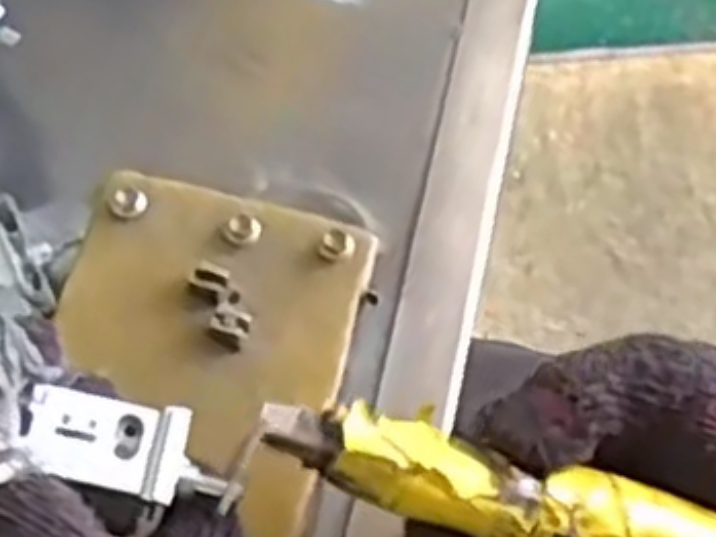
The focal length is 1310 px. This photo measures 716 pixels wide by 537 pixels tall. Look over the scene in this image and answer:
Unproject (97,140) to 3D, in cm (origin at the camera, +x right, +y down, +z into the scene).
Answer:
(-10.2, -5.0, 51.5)

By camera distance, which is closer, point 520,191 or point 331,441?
point 331,441

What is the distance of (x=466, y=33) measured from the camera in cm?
51.0

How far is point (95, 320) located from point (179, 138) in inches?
3.23

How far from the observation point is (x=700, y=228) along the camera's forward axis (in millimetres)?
1320

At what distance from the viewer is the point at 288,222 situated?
1.497 feet

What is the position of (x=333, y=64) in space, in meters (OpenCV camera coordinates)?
(-0.009, -0.078, 0.501)

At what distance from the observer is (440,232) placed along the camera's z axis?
46.3 centimetres

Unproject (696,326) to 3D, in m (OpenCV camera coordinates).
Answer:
(0.330, 0.057, 1.279)

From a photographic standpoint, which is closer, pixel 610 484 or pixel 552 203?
pixel 610 484

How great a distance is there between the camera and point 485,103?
494 mm

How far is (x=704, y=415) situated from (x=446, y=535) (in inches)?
3.14

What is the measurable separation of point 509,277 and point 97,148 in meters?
0.836

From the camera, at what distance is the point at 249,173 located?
47.2 centimetres

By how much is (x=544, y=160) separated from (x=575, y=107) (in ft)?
0.231

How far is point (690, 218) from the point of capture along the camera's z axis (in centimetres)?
132.5

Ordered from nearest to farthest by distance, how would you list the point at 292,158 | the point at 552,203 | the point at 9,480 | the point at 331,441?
the point at 9,480
the point at 331,441
the point at 292,158
the point at 552,203

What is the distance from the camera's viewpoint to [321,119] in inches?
19.05

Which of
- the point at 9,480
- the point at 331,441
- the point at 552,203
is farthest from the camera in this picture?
the point at 552,203

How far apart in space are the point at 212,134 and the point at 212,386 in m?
0.100

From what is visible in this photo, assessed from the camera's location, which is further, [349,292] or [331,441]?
[349,292]

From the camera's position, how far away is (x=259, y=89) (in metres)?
0.486

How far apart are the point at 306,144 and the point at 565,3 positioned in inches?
39.74
